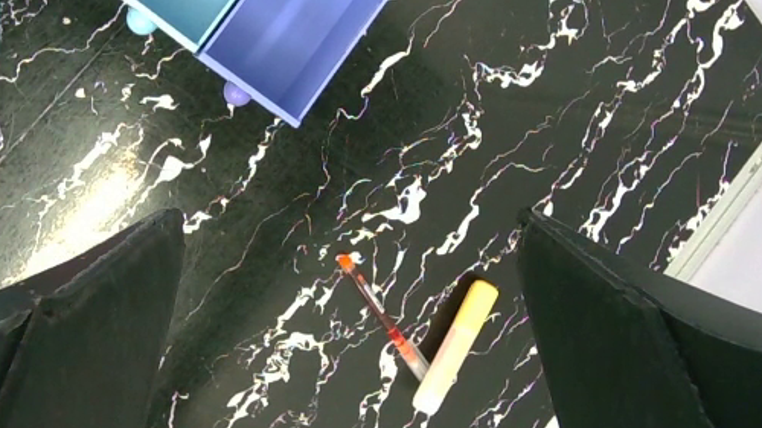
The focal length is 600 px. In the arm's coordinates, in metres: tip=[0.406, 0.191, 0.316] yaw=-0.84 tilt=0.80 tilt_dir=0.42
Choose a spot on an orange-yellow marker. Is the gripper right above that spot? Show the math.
Orange-yellow marker: at (456, 344)
Where the gripper would land: (227, 122)
Gap right in the image ~ 0.178 m
Gap up in the image ~ -0.191 m
Image right, in the arm's axes = (cos(yaw), sin(yaw)) = (cos(-0.84), sin(-0.84)) = (0.667, -0.745)
Image up, in the arm's axes = (-sin(yaw), cos(yaw)) = (0.745, 0.667)
Move = gap right * image right + gap up * image up = 0.178 * (0.667, -0.745) + (-0.191) * (0.745, 0.667) = (-0.024, -0.260) m
Target = tip + move = (0.406, 0.191) + (-0.024, -0.260) = (0.382, -0.069) m
Distance to move = sqrt((-0.024)**2 + (-0.260)**2) = 0.261 m
Lined up (within 0.02 m)? 0.261 >= 0.02, so no
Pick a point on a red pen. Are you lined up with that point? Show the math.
Red pen: at (381, 317)
Where the gripper would land: (227, 122)
Gap right in the image ~ 0.117 m
Gap up in the image ~ -0.163 m
Image right, in the arm's axes = (cos(yaw), sin(yaw)) = (cos(-0.84), sin(-0.84)) = (0.667, -0.745)
Image up, in the arm's axes = (-sin(yaw), cos(yaw)) = (0.745, 0.667)
Move = gap right * image right + gap up * image up = 0.117 * (0.667, -0.745) + (-0.163) * (0.745, 0.667) = (-0.043, -0.196) m
Target = tip + move = (0.406, 0.191) + (-0.043, -0.196) = (0.363, -0.005) m
Distance to move = sqrt((-0.043)**2 + (-0.196)**2) = 0.201 m
Lined up (within 0.02 m)? 0.201 >= 0.02, so no
